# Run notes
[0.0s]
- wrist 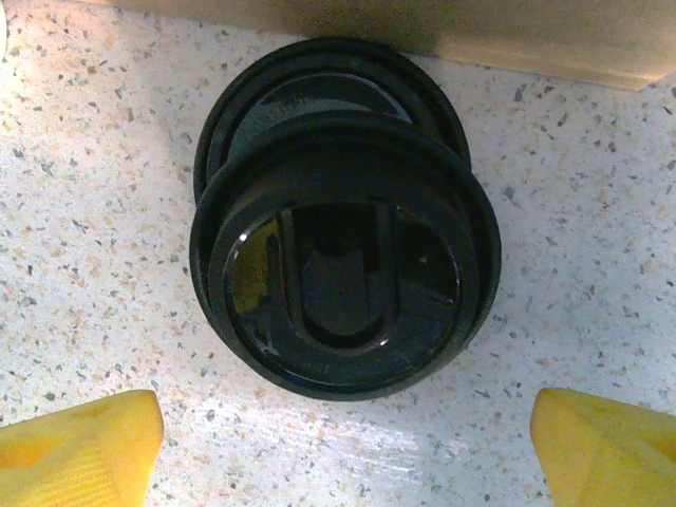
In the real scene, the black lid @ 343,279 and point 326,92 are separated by six centimetres, point to point.
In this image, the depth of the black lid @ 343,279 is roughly eleven centimetres.
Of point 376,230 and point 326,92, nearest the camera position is point 376,230.
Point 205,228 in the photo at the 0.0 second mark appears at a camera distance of eleven centimetres.
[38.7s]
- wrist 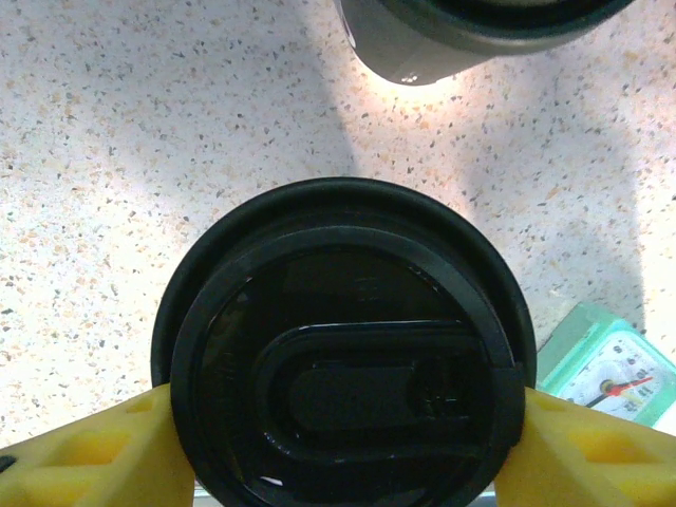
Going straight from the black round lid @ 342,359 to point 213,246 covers four centimetres.
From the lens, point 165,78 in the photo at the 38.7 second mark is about nineteen centimetres away.
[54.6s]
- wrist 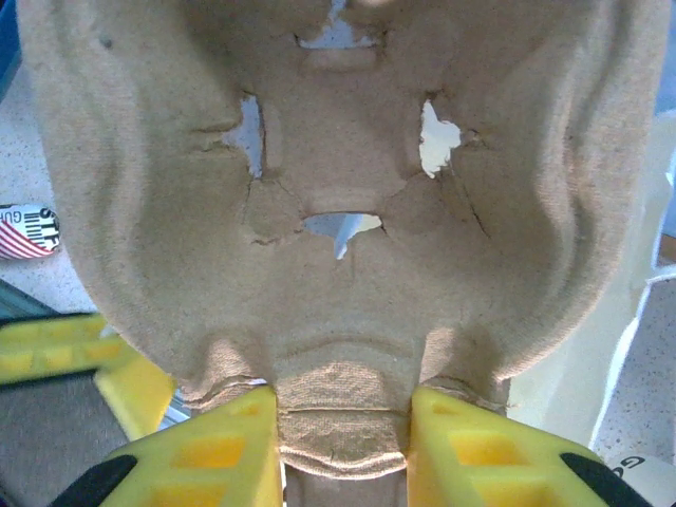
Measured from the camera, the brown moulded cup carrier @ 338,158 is eleven centimetres away.
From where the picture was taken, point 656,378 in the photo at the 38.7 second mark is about twenty-one centimetres away.
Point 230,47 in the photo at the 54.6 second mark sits nine centimetres from the camera.
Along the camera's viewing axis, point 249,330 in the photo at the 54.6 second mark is nine centimetres out.
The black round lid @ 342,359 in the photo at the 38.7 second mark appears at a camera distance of eight centimetres.
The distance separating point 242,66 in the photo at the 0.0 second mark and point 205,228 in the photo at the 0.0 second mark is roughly six centimetres.
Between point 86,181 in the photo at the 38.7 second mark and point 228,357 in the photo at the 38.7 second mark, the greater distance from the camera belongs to point 86,181 in the photo at the 38.7 second mark.
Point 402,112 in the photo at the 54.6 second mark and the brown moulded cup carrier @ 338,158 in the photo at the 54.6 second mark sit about two centimetres from each other.
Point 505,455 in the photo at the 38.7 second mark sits eight centimetres from the camera.
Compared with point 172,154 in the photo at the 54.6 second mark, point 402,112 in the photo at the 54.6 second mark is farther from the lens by two centimetres.
